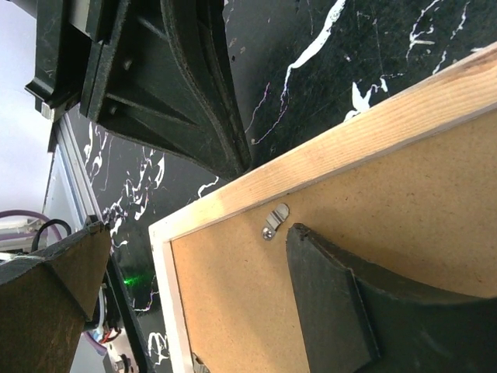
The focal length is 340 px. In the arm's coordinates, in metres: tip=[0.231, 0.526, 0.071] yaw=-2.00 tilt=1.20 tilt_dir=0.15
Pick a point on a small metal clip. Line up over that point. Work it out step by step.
Small metal clip: at (277, 215)
Where the gripper would land: (259, 225)
Gap right in the image ≈ 0.013 m
Gap up in the image ≈ 0.006 m
Image right, in the arm's axes = (cos(yaw), sin(yaw)) = (cos(-2.00), sin(-2.00)) = (-0.416, -0.909)
Image up, in the arm's axes = (-sin(yaw), cos(yaw)) = (0.909, -0.416)
Move = gap right * image right + gap up * image up = 0.013 * (-0.416, -0.909) + 0.006 * (0.909, -0.416) = (0.000, -0.014) m
New position = tip + move = (0.231, 0.526) + (0.000, -0.014) = (0.231, 0.512) m
Length of the move = sqrt(0.000^2 + (-0.014)^2) = 0.014 m
Lined up before the move (within 0.02 m)? 0.014 < 0.02, so yes
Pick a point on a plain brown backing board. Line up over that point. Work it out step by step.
Plain brown backing board: at (433, 210)
Where the gripper would land: (259, 225)
Gap right in the image ≈ 0.079 m
Gap up in the image ≈ 0.010 m
Image right, in the arm's axes = (cos(yaw), sin(yaw)) = (cos(-2.00), sin(-2.00)) = (-0.416, -0.909)
Image up, in the arm's axes = (-sin(yaw), cos(yaw)) = (0.909, -0.416)
Move = gap right * image right + gap up * image up = 0.079 * (-0.416, -0.909) + 0.010 * (0.909, -0.416) = (-0.024, -0.076) m
New position = tip + move = (0.231, 0.526) + (-0.024, -0.076) = (0.207, 0.450) m
Length of the move = sqrt((-0.024)^2 + (-0.076)^2) = 0.080 m
Lined up before the move (within 0.02 m)? 0.080 >= 0.02, so no
